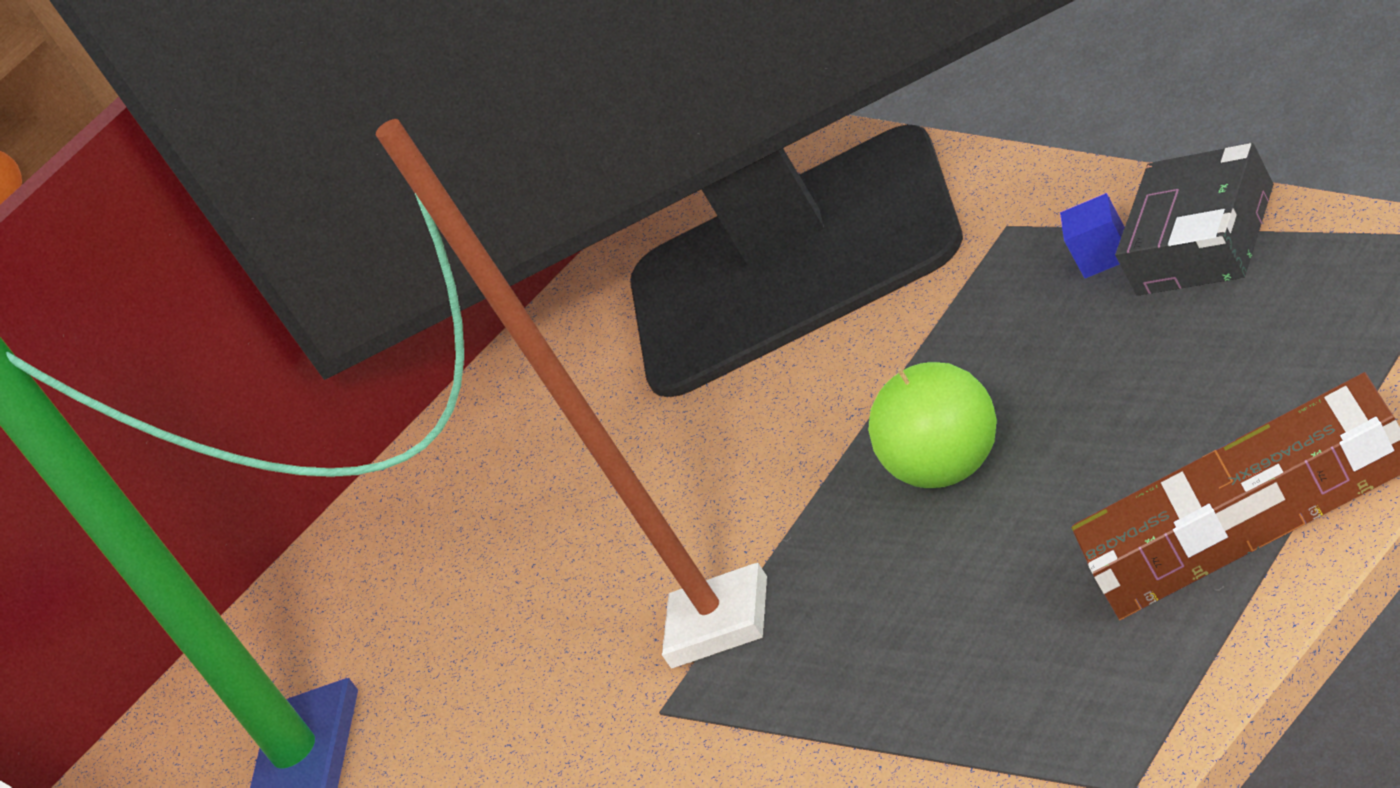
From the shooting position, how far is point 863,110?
3.49 m

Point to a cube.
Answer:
(1093,234)

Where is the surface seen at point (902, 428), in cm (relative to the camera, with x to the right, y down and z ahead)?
(11.2, 1.9, 179.5)

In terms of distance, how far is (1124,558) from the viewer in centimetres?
165.6

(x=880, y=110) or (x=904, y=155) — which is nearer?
(x=904, y=155)

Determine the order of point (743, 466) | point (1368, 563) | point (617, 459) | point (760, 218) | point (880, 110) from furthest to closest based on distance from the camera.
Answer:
point (880, 110), point (760, 218), point (743, 466), point (617, 459), point (1368, 563)

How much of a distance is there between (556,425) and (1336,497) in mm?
595

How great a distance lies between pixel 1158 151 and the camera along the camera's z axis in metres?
3.16

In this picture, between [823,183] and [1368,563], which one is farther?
[823,183]

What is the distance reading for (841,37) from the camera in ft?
6.56

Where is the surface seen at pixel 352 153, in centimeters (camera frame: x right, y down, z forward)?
(-21.4, -14.8, 200.8)

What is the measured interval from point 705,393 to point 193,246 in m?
0.34

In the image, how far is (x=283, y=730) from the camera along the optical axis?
1896mm

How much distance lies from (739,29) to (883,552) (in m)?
0.36

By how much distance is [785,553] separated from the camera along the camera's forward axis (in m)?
1.86

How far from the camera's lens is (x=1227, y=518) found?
1.65 metres

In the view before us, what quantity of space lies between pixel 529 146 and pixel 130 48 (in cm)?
25.1

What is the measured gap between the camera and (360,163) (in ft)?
6.60
